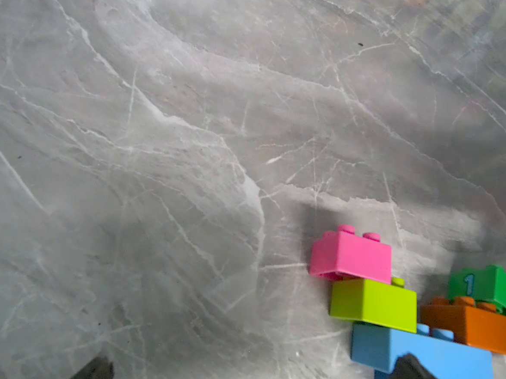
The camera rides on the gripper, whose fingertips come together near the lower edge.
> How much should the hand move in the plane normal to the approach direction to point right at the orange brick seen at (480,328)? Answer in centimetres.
right 11.9; down 3.6
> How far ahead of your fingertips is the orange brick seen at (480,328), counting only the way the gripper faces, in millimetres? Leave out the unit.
48
